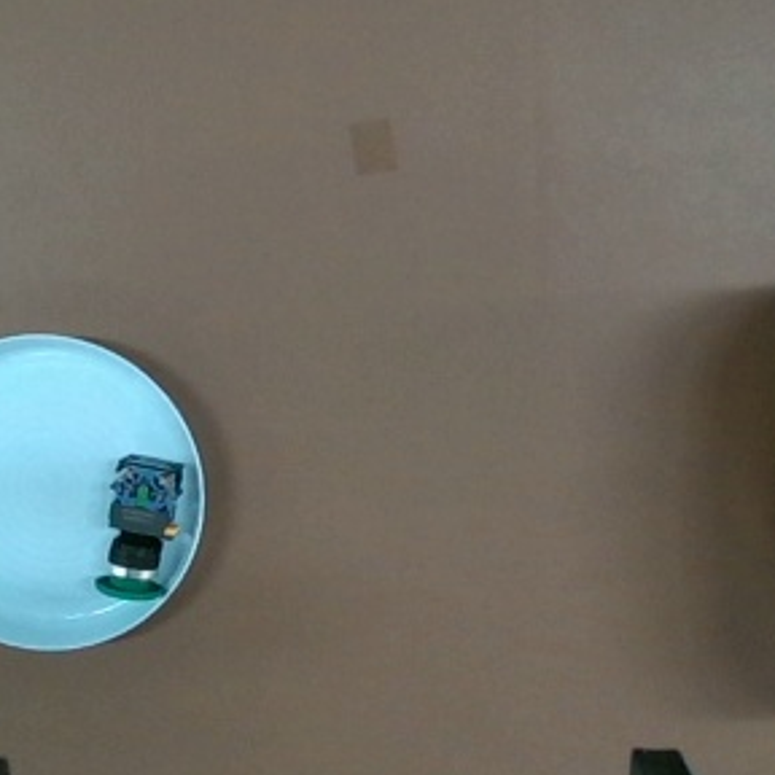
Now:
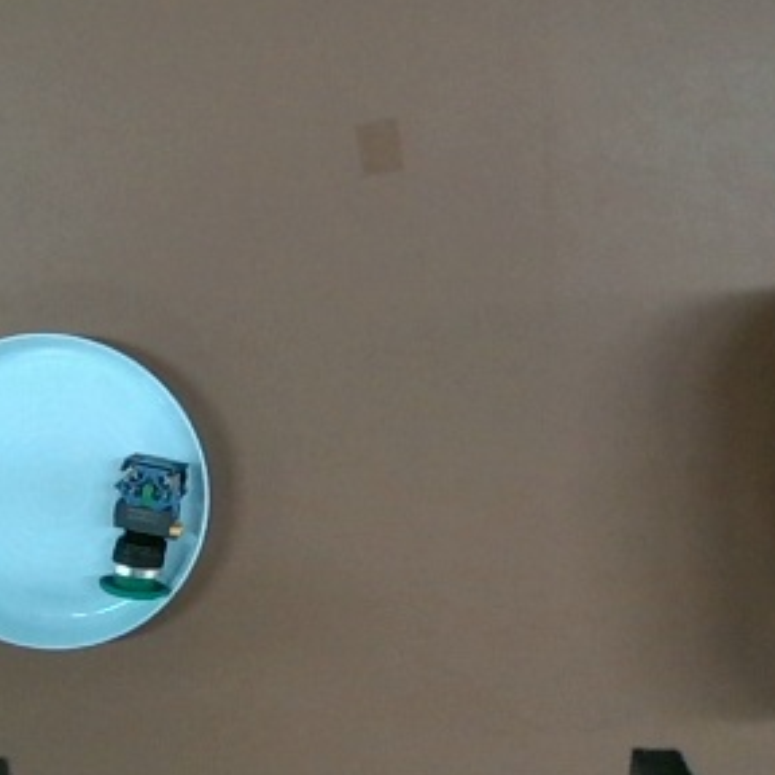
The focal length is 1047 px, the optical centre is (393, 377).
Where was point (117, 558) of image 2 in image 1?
[112, 559]
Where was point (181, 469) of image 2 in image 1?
[176, 470]
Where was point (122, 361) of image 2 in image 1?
[117, 362]
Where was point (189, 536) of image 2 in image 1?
[185, 537]
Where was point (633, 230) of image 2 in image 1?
[628, 228]
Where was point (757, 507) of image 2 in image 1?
[753, 505]
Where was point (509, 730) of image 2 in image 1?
[507, 729]
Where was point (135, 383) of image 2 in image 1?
[130, 384]
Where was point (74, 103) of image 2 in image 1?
[67, 104]
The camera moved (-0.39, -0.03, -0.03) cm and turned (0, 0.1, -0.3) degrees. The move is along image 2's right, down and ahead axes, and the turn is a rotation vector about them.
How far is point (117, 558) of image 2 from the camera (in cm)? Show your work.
In image 1: (112, 559)
Lens distortion: small
With the camera's turn undone = (112, 559) rotated by (0, -0.1, 0.3) degrees = (109, 558)
Parallax in x = 109 − 117 = -8 px, too small to triangulate
Depth ≈ 59.0 cm
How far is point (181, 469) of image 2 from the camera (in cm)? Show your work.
In image 1: (176, 470)
Lens distortion: small
With the camera's turn undone = (176, 470) rotated by (0, -0.1, 0.3) degrees = (174, 469)
Parallax in x = 174 − 181 = -7 px, too small to triangulate
Depth ≈ 59.5 cm
